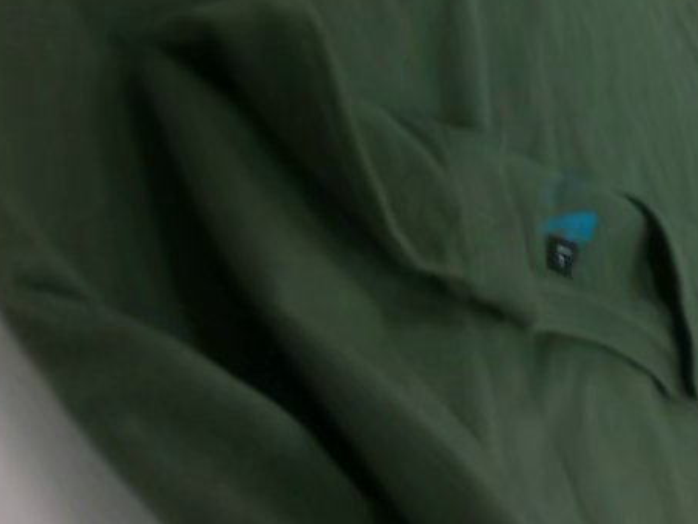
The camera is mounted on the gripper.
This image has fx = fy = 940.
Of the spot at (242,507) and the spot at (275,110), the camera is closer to the spot at (242,507).
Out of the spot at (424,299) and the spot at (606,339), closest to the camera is the spot at (424,299).
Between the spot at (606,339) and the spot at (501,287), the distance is 7.0 centimeters.
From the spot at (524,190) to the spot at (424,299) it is 8.6 centimeters.
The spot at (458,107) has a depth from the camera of 34.0 centimeters.
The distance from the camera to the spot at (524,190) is 35.3 centimeters.
